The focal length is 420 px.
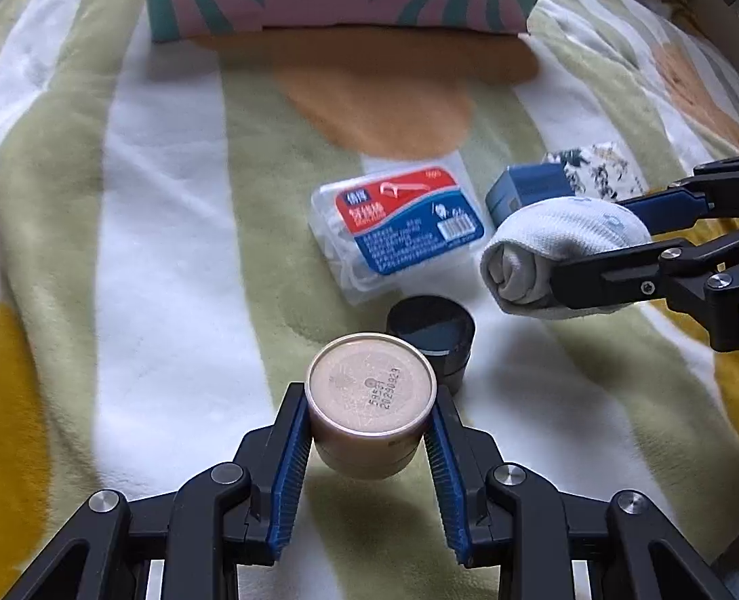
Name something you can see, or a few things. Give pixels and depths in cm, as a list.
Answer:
- black round jar (433, 338): 15.3 cm
- small tan round jar (369, 399): 10.4 cm
- striped flowered blanket (151, 255): 15.9 cm

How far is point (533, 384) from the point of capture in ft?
0.556

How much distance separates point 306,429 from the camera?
10.1 cm

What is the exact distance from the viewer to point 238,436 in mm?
137

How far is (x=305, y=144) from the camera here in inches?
8.08

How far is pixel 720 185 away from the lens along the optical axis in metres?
0.128

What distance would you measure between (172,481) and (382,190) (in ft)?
0.472

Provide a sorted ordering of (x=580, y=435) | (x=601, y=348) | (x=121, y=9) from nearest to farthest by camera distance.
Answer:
(x=580, y=435)
(x=601, y=348)
(x=121, y=9)

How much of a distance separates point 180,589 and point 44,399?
0.379 feet

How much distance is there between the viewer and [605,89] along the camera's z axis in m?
0.275

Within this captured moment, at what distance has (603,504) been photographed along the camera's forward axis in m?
0.069

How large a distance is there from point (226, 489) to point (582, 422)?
0.147m

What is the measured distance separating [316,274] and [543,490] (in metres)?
0.133

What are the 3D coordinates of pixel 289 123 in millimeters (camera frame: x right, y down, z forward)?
(-43, -95, 207)

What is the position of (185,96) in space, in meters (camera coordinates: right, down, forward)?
(-0.102, -0.112, 0.196)

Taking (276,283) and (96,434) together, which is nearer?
(96,434)

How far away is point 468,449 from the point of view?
86mm

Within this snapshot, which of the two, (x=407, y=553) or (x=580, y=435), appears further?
(x=580, y=435)
